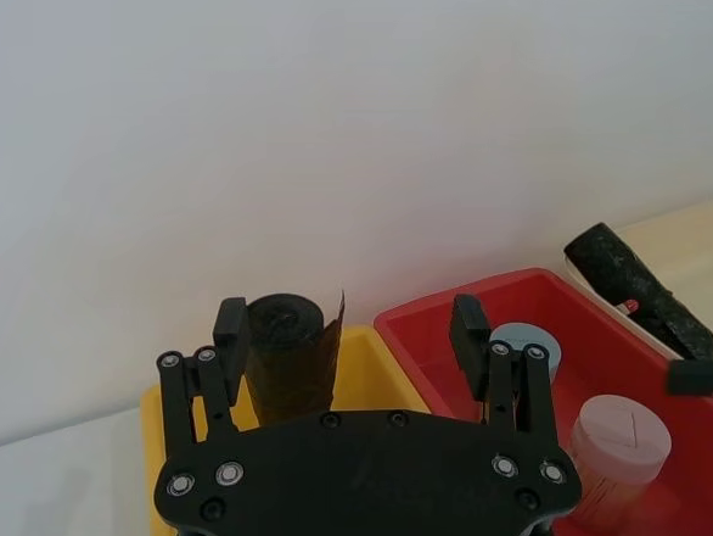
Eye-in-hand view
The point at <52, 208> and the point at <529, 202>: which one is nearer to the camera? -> The point at <52, 208>.
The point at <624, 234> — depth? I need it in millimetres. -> 523 mm.
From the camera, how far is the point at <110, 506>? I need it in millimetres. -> 352 mm.
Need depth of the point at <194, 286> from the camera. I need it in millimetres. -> 373 mm.
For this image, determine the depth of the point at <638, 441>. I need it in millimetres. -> 303 mm.
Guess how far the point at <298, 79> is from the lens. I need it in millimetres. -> 316 mm.
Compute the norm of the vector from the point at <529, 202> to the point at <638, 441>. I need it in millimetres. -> 239 mm.
